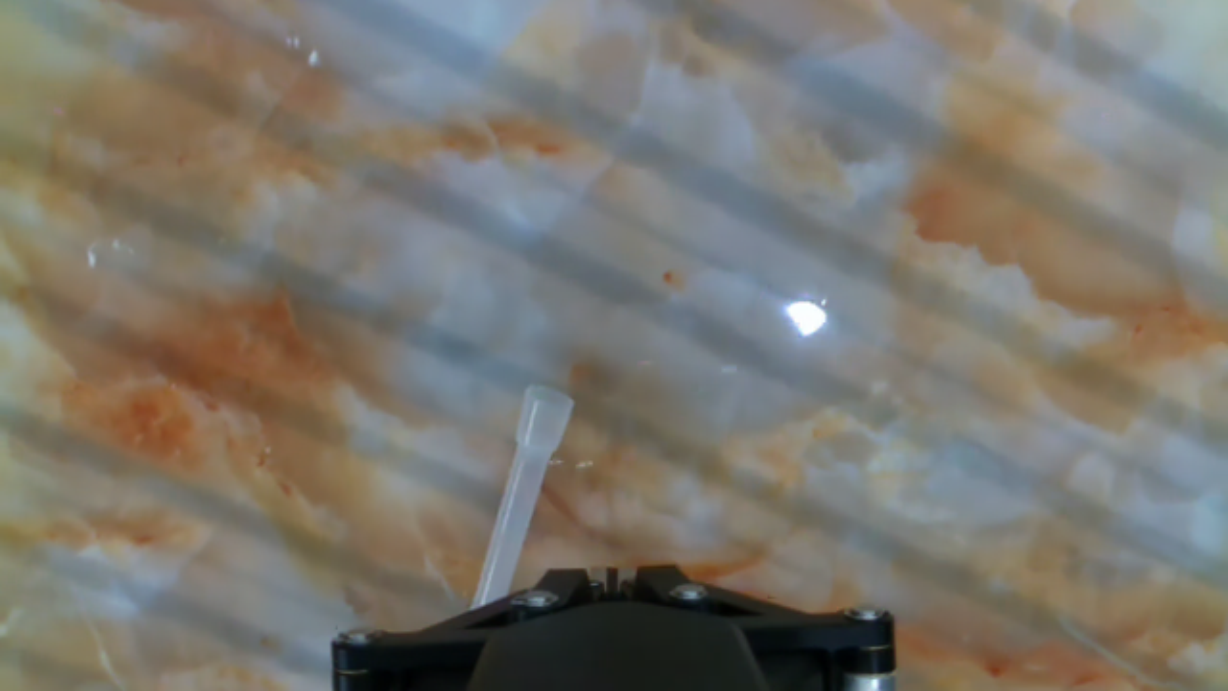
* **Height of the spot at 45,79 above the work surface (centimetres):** 0.0
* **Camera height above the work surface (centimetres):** 26.5
